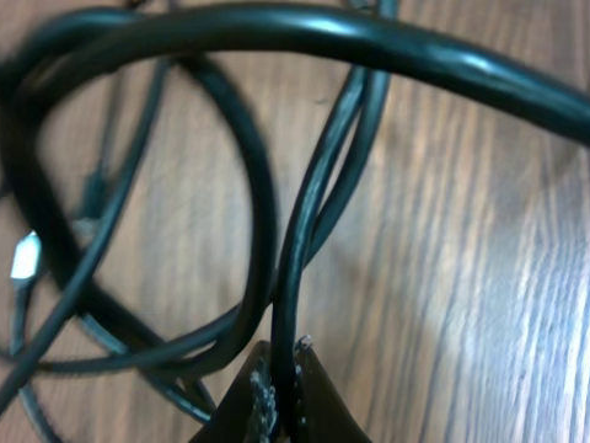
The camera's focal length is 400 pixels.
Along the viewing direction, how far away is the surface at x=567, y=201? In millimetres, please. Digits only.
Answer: 171
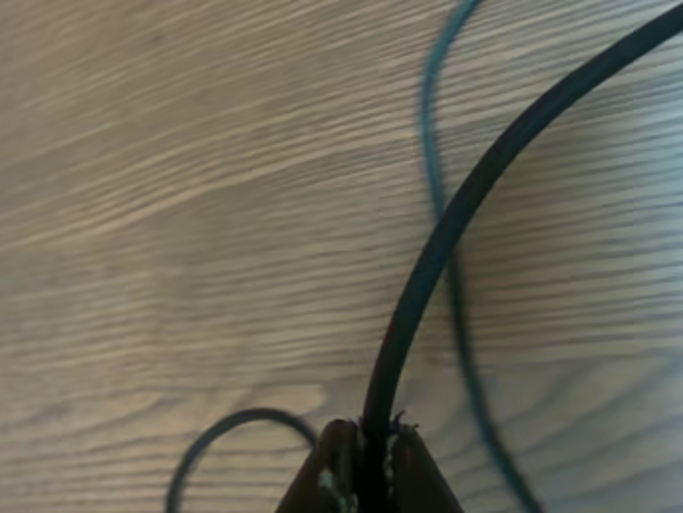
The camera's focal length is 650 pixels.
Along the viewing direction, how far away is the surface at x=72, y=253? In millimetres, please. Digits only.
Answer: 320
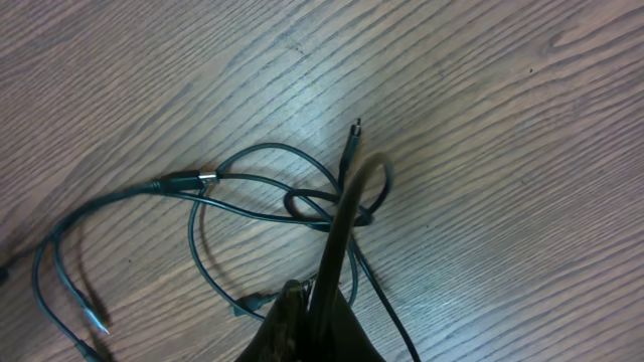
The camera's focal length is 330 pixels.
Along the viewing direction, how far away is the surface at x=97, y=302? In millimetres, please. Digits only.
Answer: 290
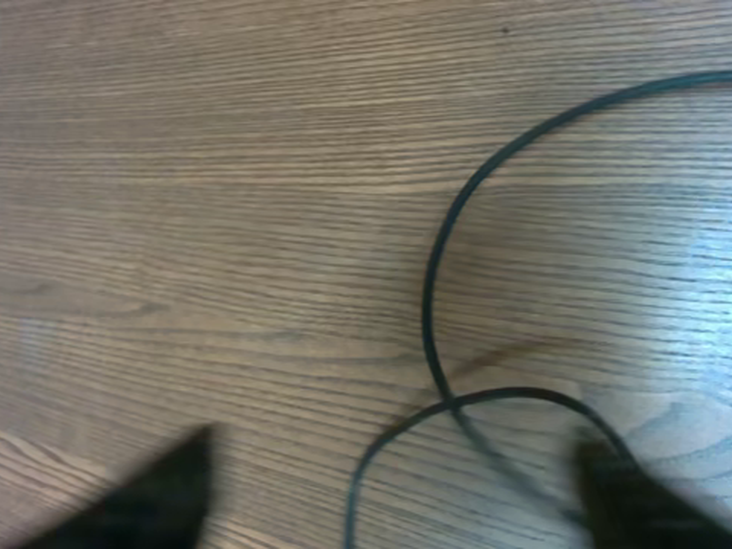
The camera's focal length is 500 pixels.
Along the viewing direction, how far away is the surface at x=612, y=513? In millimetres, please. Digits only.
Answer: 72
